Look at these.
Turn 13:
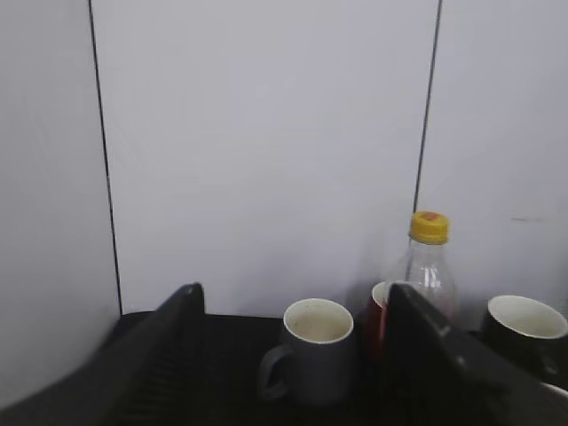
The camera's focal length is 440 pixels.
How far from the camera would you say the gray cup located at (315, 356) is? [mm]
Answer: 432 millimeters
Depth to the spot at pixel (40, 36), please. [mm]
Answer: 425 millimeters
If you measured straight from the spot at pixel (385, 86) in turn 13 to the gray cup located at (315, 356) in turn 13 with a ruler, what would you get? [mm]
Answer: 313 millimeters
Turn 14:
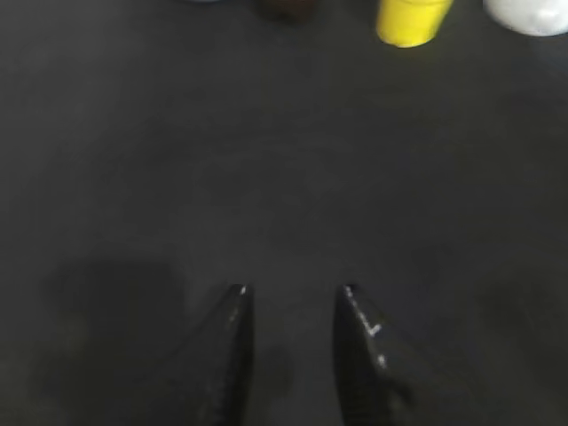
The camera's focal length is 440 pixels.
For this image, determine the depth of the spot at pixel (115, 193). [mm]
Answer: 317 millimeters
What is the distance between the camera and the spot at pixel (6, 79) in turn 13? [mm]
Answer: 384 millimeters
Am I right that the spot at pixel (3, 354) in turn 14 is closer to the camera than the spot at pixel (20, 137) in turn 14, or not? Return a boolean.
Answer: true
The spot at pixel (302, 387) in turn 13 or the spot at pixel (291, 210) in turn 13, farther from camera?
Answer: the spot at pixel (291, 210) in turn 13
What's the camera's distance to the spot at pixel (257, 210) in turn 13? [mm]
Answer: 565 millimeters
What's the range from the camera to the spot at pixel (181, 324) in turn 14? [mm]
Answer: 274 millimeters
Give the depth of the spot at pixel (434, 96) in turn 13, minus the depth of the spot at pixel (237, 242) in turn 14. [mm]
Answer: 218 millimeters
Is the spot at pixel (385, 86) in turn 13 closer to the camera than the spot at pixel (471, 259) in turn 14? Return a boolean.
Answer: false
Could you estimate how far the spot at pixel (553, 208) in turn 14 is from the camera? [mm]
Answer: 326 millimeters
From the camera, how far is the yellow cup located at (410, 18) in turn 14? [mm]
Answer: 374 millimeters
